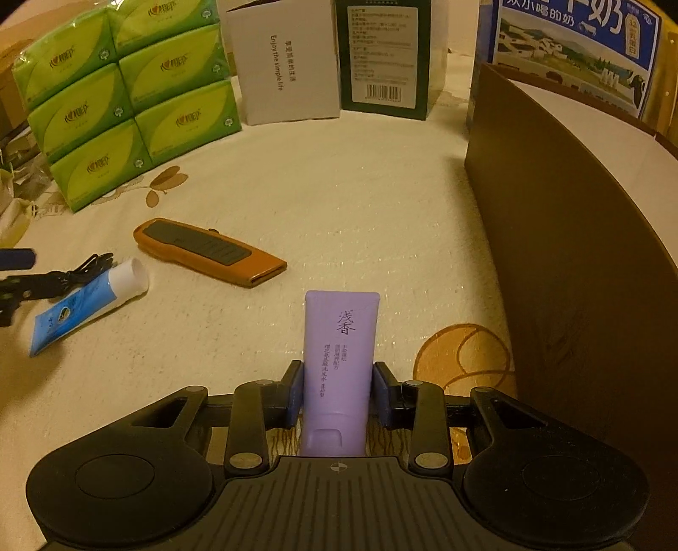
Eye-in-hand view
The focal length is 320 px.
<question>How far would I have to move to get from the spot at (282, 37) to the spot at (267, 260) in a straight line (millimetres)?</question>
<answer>310 mm</answer>
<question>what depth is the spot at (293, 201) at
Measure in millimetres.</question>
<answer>265 mm</answer>
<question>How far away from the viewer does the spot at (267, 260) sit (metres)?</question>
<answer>0.205 m</answer>
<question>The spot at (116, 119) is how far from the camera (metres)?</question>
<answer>0.269 m</answer>
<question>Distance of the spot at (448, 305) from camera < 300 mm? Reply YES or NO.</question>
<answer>YES</answer>
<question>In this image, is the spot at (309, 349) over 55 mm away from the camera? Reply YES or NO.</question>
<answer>YES</answer>
